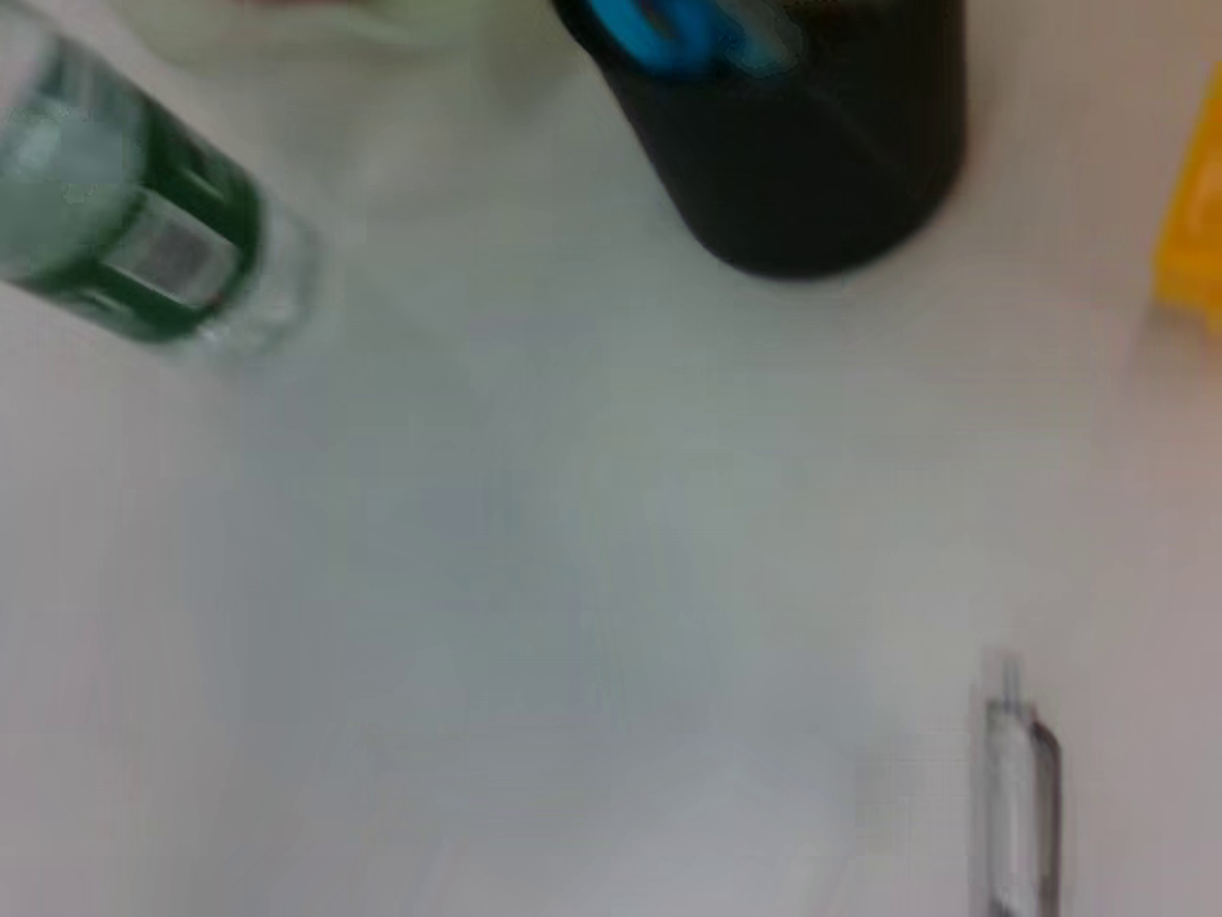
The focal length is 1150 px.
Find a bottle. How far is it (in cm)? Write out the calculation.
Pixel: (134, 224)
Edges: (43, 296), (178, 123)
Span in pixels = sqrt((178 - 43)^2 + (296 - 123)^2) = 219 px
Physical span ≈ 5.6 cm
Depth = focal length * physical span / span in pixels = 1150 * 5.6 / 219 = 29.4 cm
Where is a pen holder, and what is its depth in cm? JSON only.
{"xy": [808, 170], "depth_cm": 26.2}
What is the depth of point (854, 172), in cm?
27.0
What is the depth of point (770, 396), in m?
0.306
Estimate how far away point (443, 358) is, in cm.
33.8
